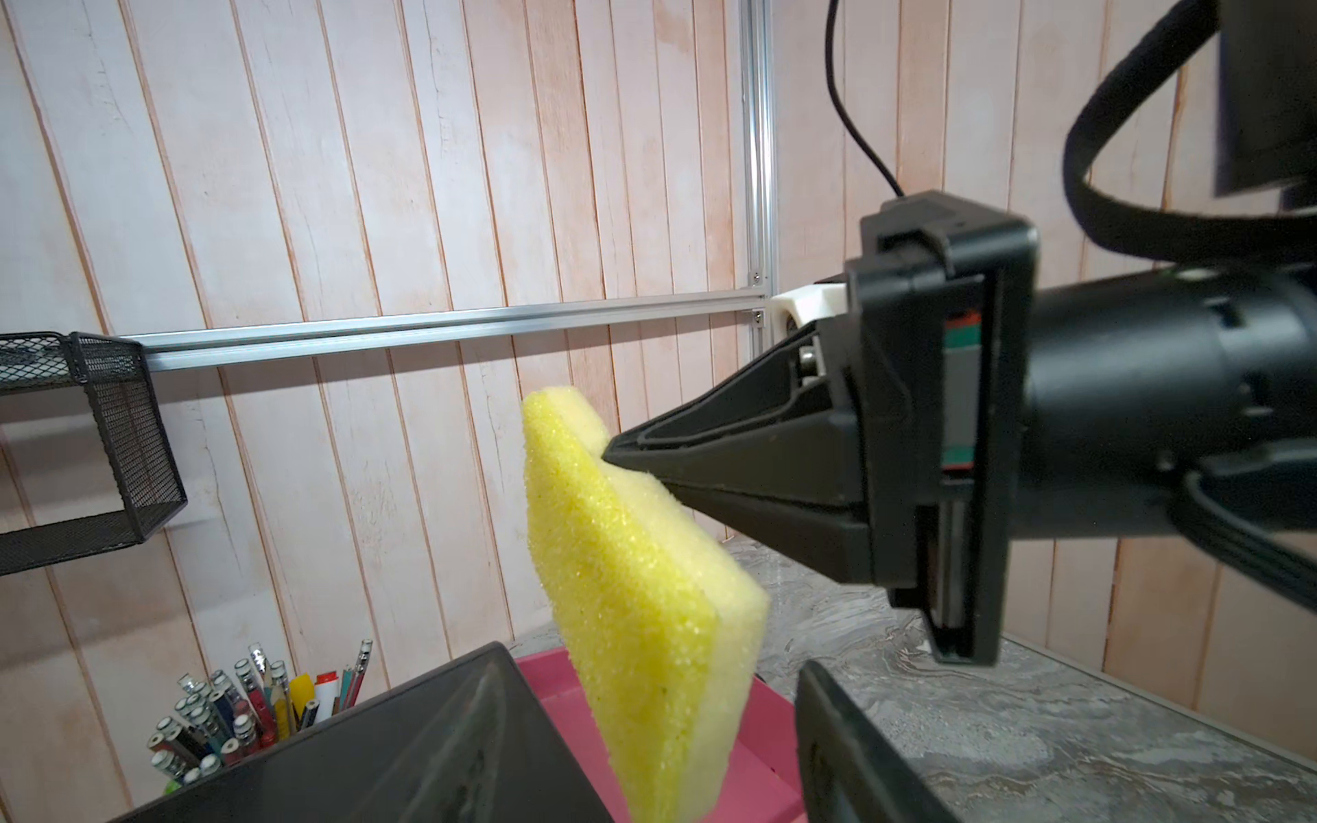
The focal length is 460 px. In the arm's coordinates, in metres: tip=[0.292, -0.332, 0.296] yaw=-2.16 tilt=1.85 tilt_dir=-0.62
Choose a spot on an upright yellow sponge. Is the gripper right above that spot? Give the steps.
Upright yellow sponge: pixel (642, 605)
Spot straight below the gripper: (647, 682)
Offset right in the image ≈ 0.000 m
Offset up in the image ≈ 0.009 m
Image right, in the arm's axes = (cos(yaw), sin(yaw)) = (cos(-2.16), sin(-2.16)) = (-0.556, -0.831)
Image up, in the arm's axes = (-sin(yaw), cos(yaw)) = (0.831, -0.556)
Move = offset right × image right + offset up × image up = 0.000 × (-0.556, -0.831) + 0.009 × (0.831, -0.556) = (0.007, -0.005) m
Target = tip + move = (0.292, -0.332) + (0.007, -0.005) = (0.299, -0.337) m
Length of the move = √(0.007² + (-0.005)²) = 0.009 m
Lined up (within 0.02 m)? 0.009 < 0.02, so yes
